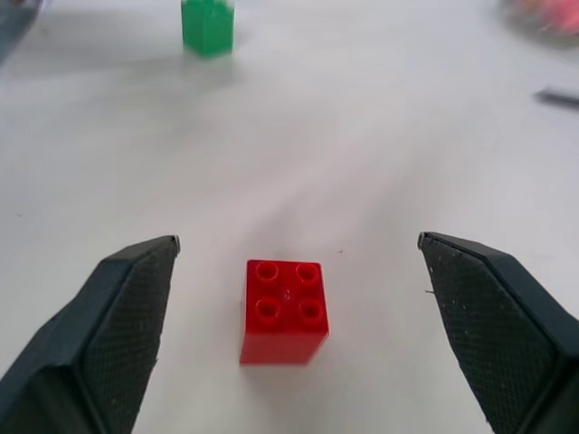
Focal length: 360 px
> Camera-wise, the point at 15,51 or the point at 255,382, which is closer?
the point at 255,382
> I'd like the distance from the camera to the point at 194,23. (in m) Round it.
0.31 m
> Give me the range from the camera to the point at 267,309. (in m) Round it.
0.14 m
